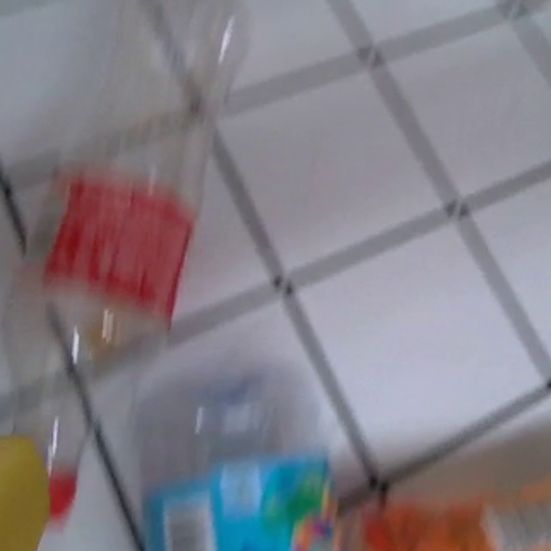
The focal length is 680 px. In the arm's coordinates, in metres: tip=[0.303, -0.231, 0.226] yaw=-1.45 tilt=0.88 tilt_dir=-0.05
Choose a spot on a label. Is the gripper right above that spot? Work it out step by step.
Label: at (245, 541)
Going straight down, the gripper lands at: (279, 495)
Offset right in the picture ≈ -0.010 m
Offset up in the picture ≈ -0.014 m
Picture right, in the arm's axes = (cos(yaw), sin(yaw)) = (cos(-1.45), sin(-1.45)) = (0.121, -0.993)
Picture up, in the arm's axes = (-sin(yaw), cos(yaw)) = (0.993, 0.121)
Move = offset right * picture right + offset up * picture up = -0.010 * (0.121, -0.993) + (-0.014) * (0.993, 0.121) = (-0.015, 0.008) m
Goal = tip + move = (0.303, -0.231) + (-0.015, 0.008) = (0.288, -0.223) m
Distance to move = sqrt((-0.015)^2 + 0.008^2) = 0.017 m
Lined up (within 0.02 m)? 0.017 < 0.02, so yes
